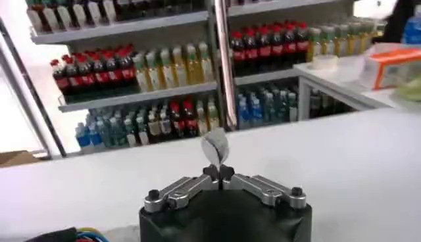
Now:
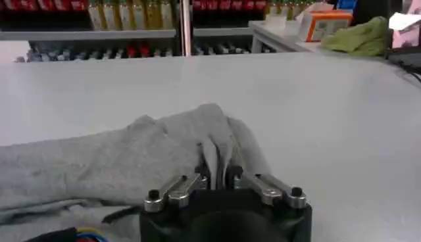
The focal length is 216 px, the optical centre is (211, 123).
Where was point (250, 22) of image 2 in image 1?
[294, 66]
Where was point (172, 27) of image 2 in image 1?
[213, 79]
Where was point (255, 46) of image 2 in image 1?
[303, 89]
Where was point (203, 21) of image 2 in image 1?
[244, 69]
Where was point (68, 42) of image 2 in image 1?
[119, 105]
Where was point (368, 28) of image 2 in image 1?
out of view
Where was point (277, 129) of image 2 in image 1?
out of view
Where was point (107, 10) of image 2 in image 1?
[152, 73]
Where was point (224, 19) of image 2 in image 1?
[265, 64]
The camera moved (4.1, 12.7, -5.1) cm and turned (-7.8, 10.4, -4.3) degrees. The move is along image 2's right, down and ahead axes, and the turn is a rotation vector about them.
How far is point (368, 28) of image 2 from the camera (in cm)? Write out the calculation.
Same point in image 1: out of view, so can't triangulate
Estimated depth ≈ 61.3 cm
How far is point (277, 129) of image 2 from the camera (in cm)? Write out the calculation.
Same point in image 1: out of view, so can't triangulate
Estimated depth ≈ 30.0 cm
